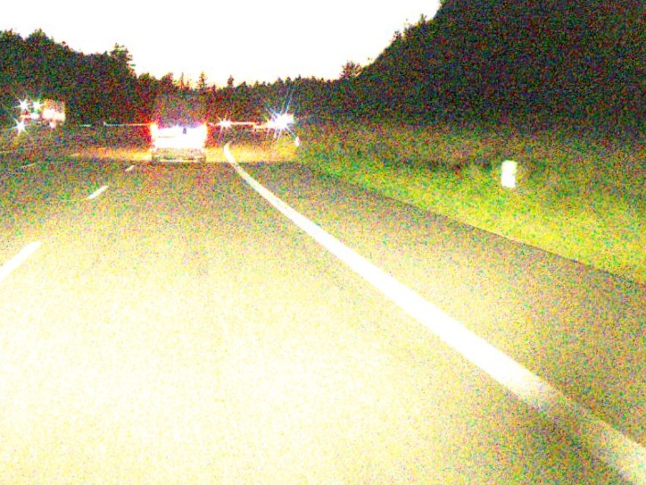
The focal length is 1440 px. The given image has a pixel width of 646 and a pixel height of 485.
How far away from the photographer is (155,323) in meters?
11.3

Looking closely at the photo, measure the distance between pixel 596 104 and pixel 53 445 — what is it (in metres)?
31.2

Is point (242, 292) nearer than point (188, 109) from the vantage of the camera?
Yes

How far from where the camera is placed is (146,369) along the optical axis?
9.16 metres

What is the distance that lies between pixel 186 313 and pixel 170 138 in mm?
38966

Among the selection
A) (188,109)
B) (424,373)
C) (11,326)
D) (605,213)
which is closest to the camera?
(424,373)

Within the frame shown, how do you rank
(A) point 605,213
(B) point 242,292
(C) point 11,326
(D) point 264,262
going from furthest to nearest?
1. (A) point 605,213
2. (D) point 264,262
3. (B) point 242,292
4. (C) point 11,326

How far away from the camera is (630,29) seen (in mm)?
44187

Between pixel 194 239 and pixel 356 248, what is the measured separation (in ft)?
7.47

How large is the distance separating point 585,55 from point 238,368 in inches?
1486

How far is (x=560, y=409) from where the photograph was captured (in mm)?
8192

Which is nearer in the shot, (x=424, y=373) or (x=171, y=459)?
(x=171, y=459)

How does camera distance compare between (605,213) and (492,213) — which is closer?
(605,213)

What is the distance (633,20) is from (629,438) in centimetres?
3982

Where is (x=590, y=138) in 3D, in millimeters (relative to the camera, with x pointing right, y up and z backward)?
(5959, 2230, -32799)

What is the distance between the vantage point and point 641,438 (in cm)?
760

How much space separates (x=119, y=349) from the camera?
9.90 metres

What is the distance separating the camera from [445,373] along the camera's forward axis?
934 cm

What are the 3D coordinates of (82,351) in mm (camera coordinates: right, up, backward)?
(-1649, -712, -9847)

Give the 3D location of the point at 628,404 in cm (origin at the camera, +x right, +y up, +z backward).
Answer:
(171, -86, -841)

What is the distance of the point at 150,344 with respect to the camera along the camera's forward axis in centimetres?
1014

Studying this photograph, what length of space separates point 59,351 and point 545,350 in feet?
11.1

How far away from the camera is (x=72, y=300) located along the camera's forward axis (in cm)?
1262
